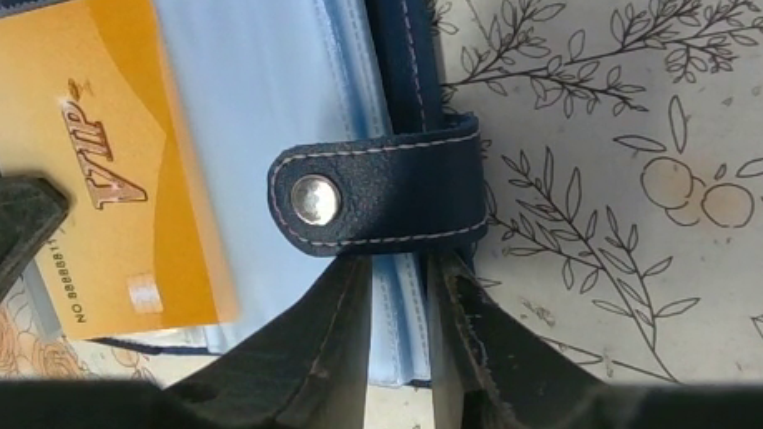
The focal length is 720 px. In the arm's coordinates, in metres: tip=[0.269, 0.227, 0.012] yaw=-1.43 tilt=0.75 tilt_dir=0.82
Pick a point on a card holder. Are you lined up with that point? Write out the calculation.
Card holder: pixel (403, 0)
Going straight down, the gripper lands at: (398, 262)
Gap right in the picture ≈ -0.001 m
Gap up in the picture ≈ 0.053 m
Picture right, in the arm's axes = (cos(yaw), sin(yaw)) = (cos(-1.43), sin(-1.43)) = (0.140, -0.990)
Picture up, in the arm's axes = (-sin(yaw), cos(yaw)) = (0.990, 0.140)
Move = gap right * picture right + gap up * picture up = -0.001 * (0.140, -0.990) + 0.053 * (0.990, 0.140) = (0.052, 0.008) m
Target = tip + move = (0.269, 0.227) + (0.052, 0.008) = (0.321, 0.235) m
Length of the move = sqrt(0.052^2 + 0.008^2) = 0.053 m
Lined up (within 0.02 m)? 0.053 >= 0.02, so no
